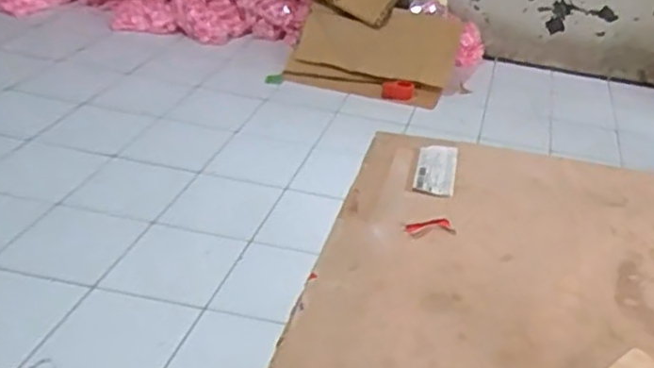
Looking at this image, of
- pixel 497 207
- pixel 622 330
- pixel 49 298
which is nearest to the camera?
pixel 622 330

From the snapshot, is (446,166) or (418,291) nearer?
(418,291)

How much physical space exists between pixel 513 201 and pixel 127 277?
146.3 cm

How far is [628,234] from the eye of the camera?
53.7cm

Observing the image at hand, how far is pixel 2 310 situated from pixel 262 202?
2.400ft

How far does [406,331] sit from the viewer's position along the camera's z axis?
0.443 metres

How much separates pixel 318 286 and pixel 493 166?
25.8 centimetres

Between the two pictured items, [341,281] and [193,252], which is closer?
[341,281]

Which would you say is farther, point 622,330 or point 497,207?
point 497,207

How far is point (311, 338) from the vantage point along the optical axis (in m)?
0.445

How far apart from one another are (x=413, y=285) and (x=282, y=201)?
5.391 feet

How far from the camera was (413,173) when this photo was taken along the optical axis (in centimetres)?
62.2

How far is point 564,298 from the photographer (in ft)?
1.529

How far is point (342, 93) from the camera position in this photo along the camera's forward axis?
2.744 m

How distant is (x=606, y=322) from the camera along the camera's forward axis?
441 millimetres

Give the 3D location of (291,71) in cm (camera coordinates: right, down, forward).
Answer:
(-13.3, -49.5, 293.9)

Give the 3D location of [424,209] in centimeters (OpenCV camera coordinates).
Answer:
(9.1, 2.3, 57.5)

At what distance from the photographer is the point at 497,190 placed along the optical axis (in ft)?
1.976

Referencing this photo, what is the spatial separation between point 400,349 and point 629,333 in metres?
0.171

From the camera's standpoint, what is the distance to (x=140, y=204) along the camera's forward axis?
211.3cm

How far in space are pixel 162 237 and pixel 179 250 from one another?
0.084 metres

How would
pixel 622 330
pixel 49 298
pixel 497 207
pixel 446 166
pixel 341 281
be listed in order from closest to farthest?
1. pixel 622 330
2. pixel 341 281
3. pixel 497 207
4. pixel 446 166
5. pixel 49 298

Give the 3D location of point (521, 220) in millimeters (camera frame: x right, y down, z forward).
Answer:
(178, 33, 555)
